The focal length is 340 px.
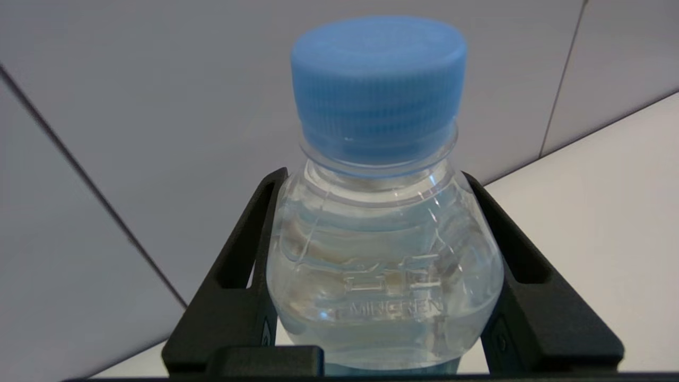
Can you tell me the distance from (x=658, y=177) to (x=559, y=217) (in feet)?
0.426

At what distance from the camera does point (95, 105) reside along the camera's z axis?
16.7 cm

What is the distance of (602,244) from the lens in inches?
11.98

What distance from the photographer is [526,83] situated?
12.38 inches

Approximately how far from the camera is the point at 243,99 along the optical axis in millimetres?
200

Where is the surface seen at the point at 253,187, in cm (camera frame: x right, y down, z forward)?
(-6.3, -0.6, 23.8)

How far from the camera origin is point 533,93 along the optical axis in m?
0.328

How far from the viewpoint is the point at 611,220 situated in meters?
0.323

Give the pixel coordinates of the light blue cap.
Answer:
(377, 84)

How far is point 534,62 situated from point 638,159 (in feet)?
0.655

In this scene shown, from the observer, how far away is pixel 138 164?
0.193 metres

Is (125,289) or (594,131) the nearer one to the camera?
(125,289)

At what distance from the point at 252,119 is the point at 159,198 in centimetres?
7.6

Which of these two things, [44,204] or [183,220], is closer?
[44,204]

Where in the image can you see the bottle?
[384, 265]

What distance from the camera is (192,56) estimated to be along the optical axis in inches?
6.85

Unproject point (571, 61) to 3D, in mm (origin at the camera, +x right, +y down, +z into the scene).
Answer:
(219, -130, 328)

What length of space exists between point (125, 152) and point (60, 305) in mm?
121

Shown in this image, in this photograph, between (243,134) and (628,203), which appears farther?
(628,203)
